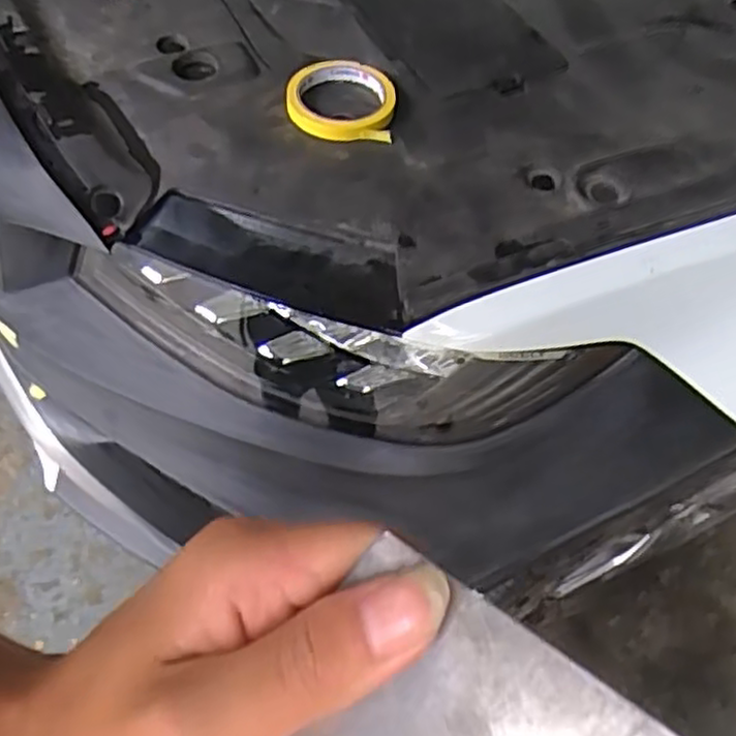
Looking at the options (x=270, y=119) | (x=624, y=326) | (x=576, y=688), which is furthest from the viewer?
(x=270, y=119)

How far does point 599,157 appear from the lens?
2.116 ft

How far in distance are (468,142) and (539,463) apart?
289 mm

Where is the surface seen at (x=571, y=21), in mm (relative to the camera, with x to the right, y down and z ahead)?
(213, -365, 768)

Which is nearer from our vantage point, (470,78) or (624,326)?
(624,326)

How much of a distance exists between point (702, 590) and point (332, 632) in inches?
60.24

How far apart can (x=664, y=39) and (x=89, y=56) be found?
0.584m

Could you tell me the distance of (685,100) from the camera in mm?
702

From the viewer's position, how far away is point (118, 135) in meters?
0.654

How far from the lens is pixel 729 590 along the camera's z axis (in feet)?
4.914

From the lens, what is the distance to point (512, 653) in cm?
15.9

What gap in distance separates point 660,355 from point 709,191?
13.8cm

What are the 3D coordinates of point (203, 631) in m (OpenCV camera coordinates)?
(-0.038, 0.060, 0.175)

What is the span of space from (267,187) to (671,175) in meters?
0.340

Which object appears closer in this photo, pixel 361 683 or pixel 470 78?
pixel 361 683

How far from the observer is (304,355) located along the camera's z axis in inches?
26.91

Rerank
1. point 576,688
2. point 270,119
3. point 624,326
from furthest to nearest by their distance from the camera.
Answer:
1. point 270,119
2. point 624,326
3. point 576,688

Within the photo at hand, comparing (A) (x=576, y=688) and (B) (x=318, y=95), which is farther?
(B) (x=318, y=95)

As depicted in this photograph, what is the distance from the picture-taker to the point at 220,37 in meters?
0.718

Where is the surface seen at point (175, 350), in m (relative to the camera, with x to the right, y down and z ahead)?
(-0.184, -0.017, 0.702)

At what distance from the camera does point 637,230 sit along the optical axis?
56.0 cm

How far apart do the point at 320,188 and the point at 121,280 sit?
0.234 meters

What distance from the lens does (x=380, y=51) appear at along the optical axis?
738 mm
